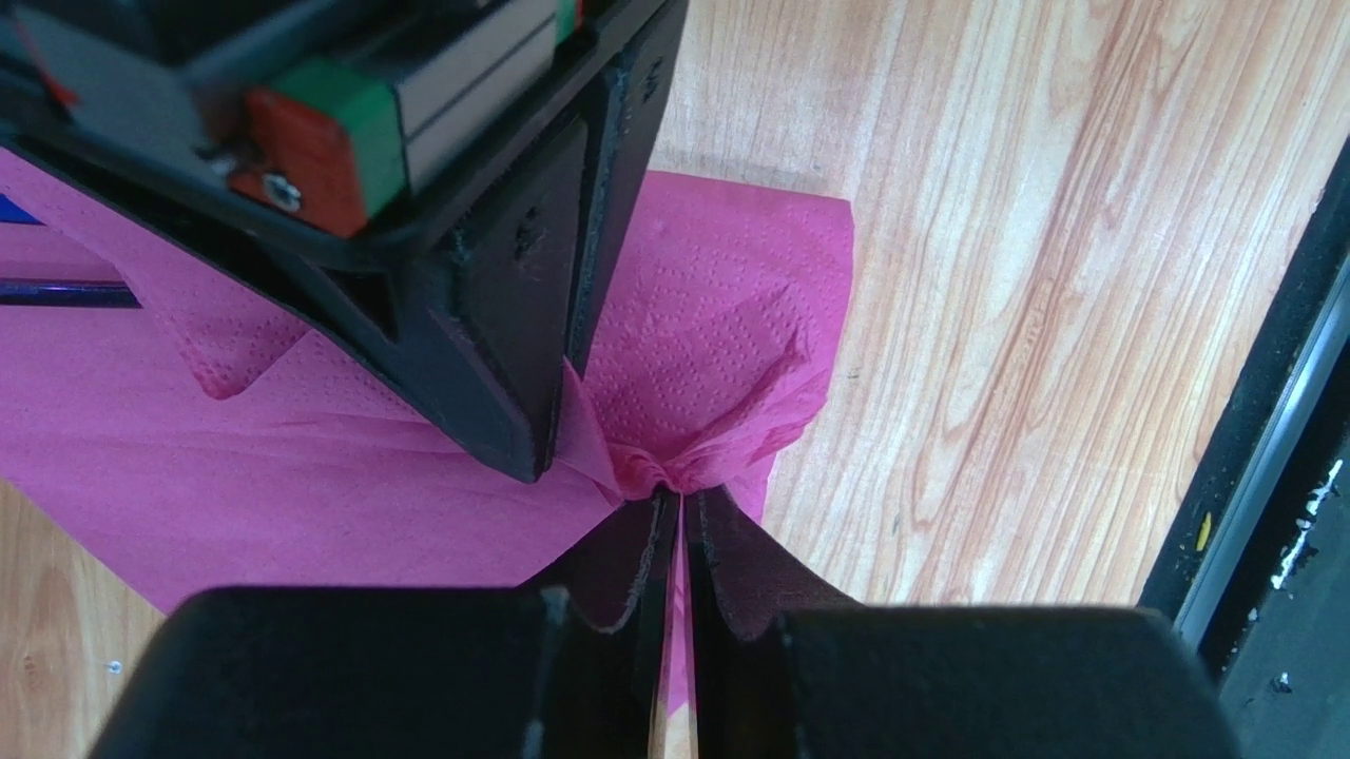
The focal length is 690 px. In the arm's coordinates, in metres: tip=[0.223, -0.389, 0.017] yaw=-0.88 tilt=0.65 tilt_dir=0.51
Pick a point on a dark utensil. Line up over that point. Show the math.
Dark utensil: at (63, 293)
Spot straight below the gripper: (677, 462)
Offset right in the picture ≈ -0.115 m
Offset up in the picture ≈ 0.039 m
Picture right, in the arm's axes = (cos(yaw), sin(yaw)) = (cos(-0.88), sin(-0.88)) = (0.637, -0.771)
Picture up, in the arm's axes = (-sin(yaw), cos(yaw)) = (0.771, 0.637)
Move = offset right * picture right + offset up * picture up = -0.115 * (0.637, -0.771) + 0.039 * (0.771, 0.637) = (-0.043, 0.114) m
Target = tip + move = (0.223, -0.389) + (-0.043, 0.114) = (0.180, -0.275) m
Distance to move = sqrt((-0.043)^2 + 0.114^2) = 0.122 m
Lined up before the move (within 0.02 m)? 0.122 >= 0.02, so no
